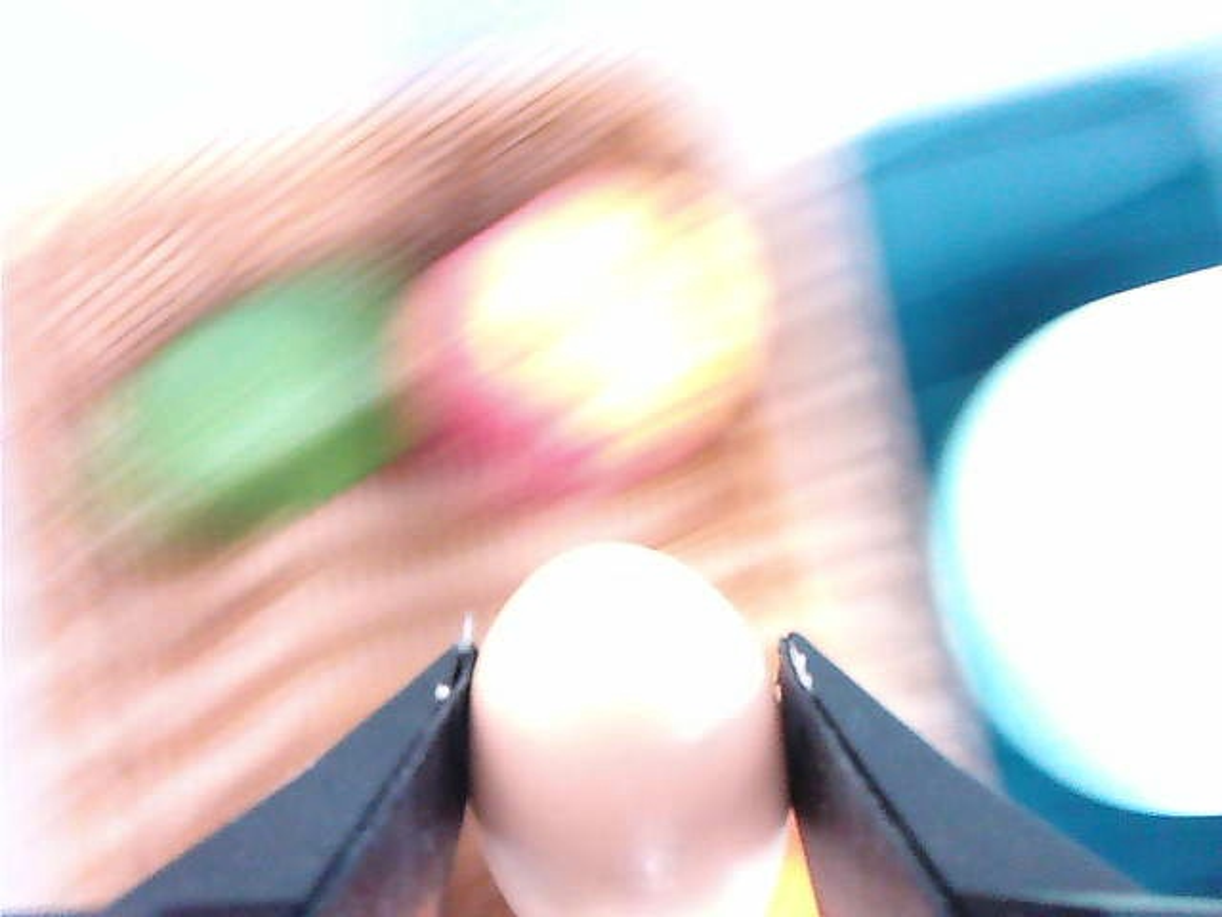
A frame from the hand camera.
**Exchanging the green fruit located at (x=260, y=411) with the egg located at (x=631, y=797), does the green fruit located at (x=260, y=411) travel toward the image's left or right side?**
right

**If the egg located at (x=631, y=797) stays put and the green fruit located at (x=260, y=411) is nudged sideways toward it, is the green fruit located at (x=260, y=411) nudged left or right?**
right

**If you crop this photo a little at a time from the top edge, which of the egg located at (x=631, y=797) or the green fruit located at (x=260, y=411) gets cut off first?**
the green fruit

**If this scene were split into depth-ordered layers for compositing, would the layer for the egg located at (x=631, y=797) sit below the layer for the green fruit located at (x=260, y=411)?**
no

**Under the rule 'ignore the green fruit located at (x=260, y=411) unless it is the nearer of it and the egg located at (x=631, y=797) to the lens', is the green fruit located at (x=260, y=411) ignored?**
yes

